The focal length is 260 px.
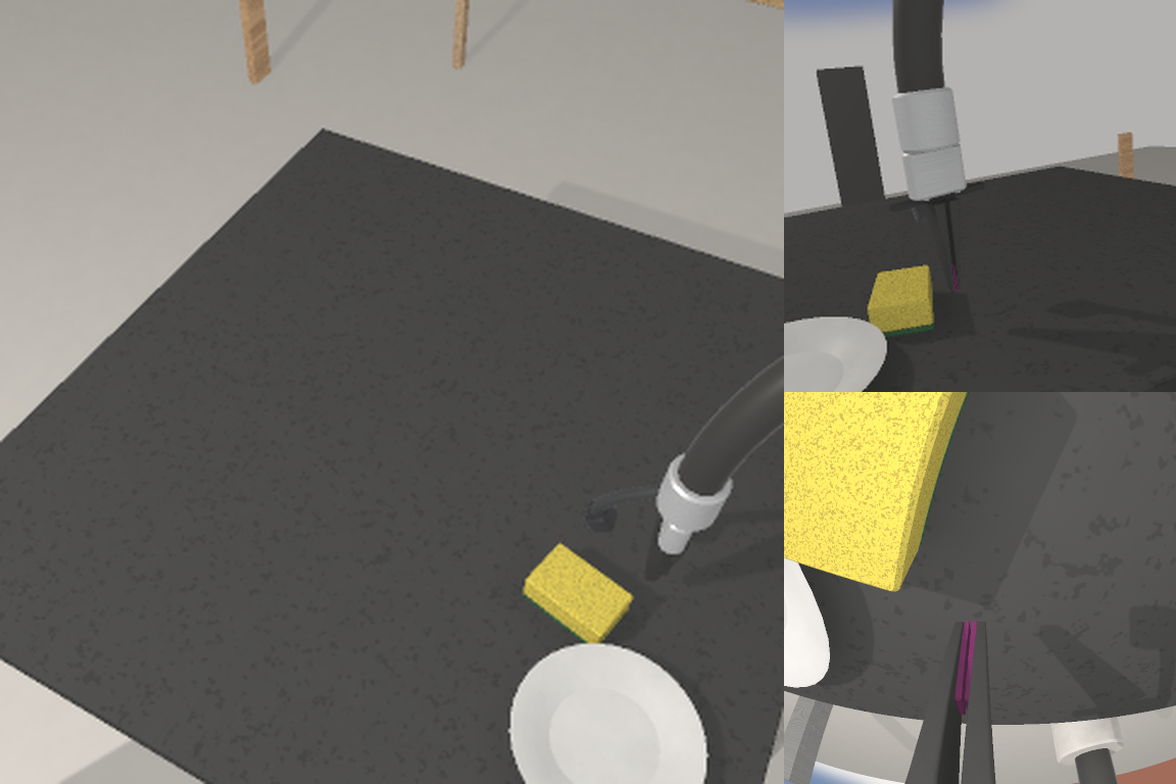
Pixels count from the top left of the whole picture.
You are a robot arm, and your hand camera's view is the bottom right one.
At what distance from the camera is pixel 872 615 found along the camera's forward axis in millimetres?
147

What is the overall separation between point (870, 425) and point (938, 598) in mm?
96

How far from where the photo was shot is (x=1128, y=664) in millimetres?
172

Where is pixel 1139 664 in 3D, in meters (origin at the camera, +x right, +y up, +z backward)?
(0.127, -0.063, -0.173)

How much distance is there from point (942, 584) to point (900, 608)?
3.1cm

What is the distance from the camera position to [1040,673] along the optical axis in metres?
0.175

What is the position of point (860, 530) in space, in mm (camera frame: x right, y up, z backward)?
(-37, 18, -74)

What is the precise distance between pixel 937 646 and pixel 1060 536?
0.327 ft

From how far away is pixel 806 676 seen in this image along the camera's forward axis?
162 mm

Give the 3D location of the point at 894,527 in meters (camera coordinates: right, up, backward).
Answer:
(-0.026, 0.018, -0.073)

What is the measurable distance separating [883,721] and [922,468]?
206.9 cm

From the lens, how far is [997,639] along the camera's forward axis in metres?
0.154

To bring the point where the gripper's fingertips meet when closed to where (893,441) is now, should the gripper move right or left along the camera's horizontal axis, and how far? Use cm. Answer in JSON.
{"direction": "left", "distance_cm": 2.1}

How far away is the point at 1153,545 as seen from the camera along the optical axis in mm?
113

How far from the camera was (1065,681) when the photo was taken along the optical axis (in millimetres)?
182

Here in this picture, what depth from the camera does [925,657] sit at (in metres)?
0.167

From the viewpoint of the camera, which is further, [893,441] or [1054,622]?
[1054,622]

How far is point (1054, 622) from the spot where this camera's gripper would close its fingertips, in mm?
73

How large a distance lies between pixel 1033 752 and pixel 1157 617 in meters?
2.475

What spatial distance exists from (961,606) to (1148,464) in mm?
120

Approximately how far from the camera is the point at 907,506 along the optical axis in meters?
0.069
